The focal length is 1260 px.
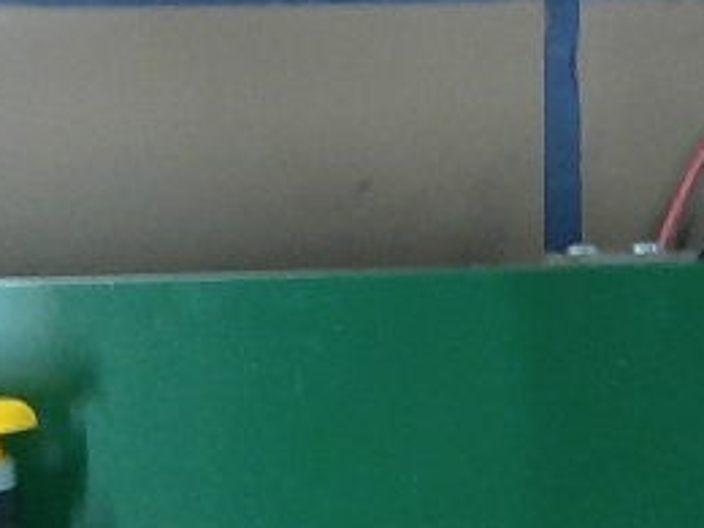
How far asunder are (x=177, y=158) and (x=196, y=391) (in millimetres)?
97

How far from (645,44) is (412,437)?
5.65 inches

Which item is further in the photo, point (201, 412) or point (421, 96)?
point (421, 96)

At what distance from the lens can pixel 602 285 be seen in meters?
0.277

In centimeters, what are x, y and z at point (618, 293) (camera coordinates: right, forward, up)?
(5.8, 27.7, -0.7)

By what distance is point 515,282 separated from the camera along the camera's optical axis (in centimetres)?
27.8

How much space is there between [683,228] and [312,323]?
0.124 m

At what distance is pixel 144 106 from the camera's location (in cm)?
35.7

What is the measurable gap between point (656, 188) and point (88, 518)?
0.584ft

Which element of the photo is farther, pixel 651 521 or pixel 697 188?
pixel 697 188

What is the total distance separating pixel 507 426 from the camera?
27.5 cm

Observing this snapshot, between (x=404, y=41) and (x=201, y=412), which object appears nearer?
(x=201, y=412)

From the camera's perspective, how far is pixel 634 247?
13.63 inches

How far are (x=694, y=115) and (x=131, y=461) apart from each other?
18.3 cm

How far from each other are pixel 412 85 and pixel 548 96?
0.038 metres

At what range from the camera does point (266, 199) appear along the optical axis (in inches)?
13.89

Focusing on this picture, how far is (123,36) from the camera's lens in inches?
14.14

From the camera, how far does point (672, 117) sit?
0.352 metres

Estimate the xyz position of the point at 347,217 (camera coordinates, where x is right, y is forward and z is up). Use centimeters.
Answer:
(-0.1, 35.1, 1.3)

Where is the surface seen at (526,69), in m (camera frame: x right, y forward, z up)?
(0.049, 0.354, 0.054)

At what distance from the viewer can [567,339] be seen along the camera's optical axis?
276 millimetres
